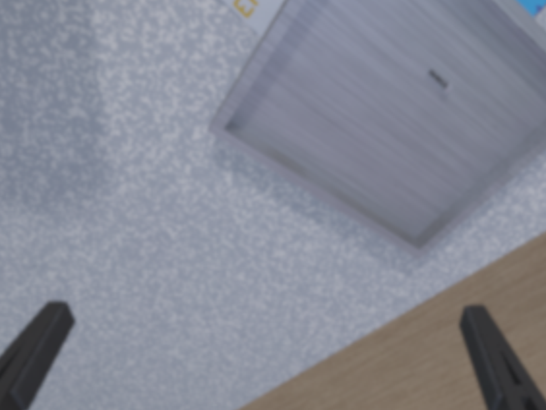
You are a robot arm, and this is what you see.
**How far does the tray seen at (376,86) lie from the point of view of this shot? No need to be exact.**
~11 in

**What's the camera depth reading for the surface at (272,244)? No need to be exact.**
~13 in

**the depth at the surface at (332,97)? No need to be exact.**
~11 in

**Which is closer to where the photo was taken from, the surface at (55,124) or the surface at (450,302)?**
the surface at (55,124)

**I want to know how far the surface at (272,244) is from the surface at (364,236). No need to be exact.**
~3 in

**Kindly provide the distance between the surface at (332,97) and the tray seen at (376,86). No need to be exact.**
~1 in

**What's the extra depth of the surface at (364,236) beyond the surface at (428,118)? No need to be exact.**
~2 in

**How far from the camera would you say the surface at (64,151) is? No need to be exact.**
~12 in

